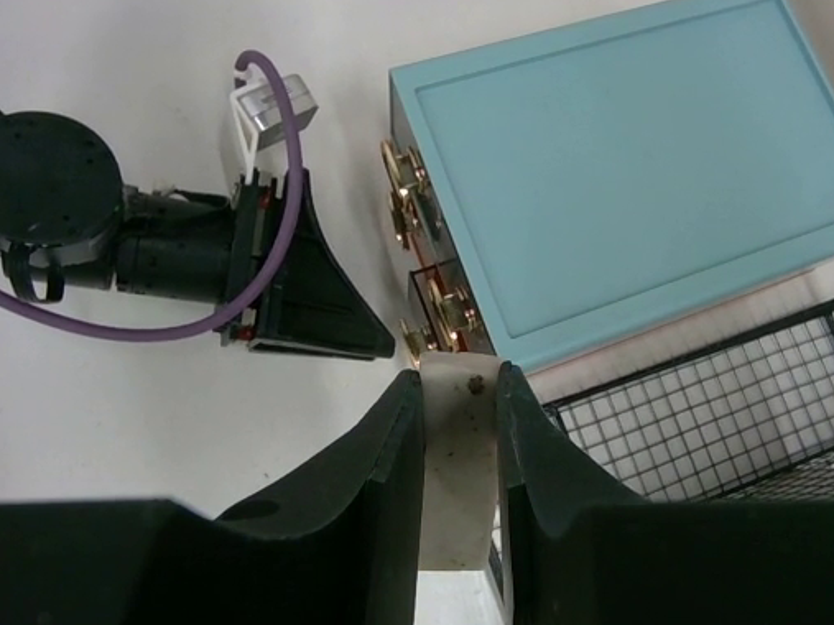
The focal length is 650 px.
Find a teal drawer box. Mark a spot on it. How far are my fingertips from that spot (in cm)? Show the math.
Where the fingertips would meet: at (464, 383), depth ≈ 14.9 cm
Teal drawer box: at (642, 163), depth ≈ 32.8 cm
Forward = object depth - fingertip depth = 32.8 - 14.9 = 17.9 cm
Right of the fingertips ≈ 8.4 cm
Down from the fingertips ≈ -8.8 cm
Straight-line distance = √(forward² + right² + down²) = √(17.9² + 8.4² + (-8.8)²) = 21.6 cm
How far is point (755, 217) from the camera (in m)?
0.33
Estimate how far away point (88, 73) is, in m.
0.45
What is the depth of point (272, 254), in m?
0.33
